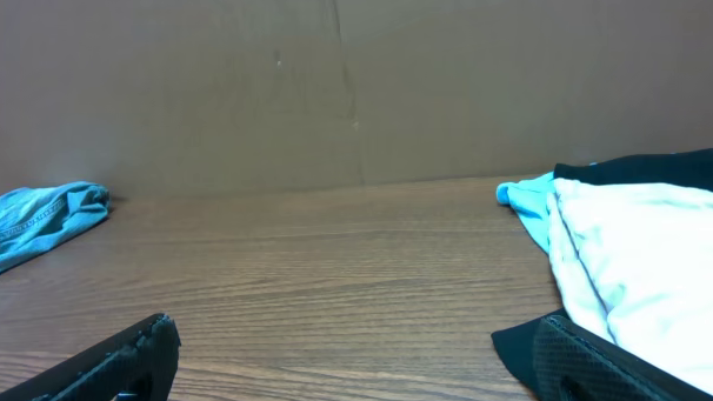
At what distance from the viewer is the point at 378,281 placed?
1.361ft

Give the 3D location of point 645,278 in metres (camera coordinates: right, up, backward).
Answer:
(0.220, -0.059, -0.289)

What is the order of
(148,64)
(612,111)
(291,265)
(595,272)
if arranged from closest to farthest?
(595,272)
(291,265)
(612,111)
(148,64)

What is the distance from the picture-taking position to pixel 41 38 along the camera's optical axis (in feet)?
2.01

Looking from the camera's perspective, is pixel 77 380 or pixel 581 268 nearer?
pixel 77 380

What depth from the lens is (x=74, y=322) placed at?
0.43 meters

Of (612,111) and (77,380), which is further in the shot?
(612,111)

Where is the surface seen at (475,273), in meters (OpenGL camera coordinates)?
(0.125, -0.076, -0.401)

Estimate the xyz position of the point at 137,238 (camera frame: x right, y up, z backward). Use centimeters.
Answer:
(-34.8, -6.0, -60.2)

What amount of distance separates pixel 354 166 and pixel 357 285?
0.890ft

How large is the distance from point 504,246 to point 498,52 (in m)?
0.27

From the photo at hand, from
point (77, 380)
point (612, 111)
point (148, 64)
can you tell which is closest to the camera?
point (77, 380)

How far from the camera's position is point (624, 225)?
364mm

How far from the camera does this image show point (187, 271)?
49.2 cm

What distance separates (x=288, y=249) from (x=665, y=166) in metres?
0.49

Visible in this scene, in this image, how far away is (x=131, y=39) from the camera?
1.931ft

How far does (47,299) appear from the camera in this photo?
48.3cm

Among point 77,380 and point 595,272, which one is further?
point 595,272

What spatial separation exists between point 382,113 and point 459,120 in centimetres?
11.6

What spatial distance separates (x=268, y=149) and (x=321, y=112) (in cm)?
12.0

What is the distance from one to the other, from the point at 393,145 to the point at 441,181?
9.8cm

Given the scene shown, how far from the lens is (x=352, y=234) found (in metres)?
0.51

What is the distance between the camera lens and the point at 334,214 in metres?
0.57
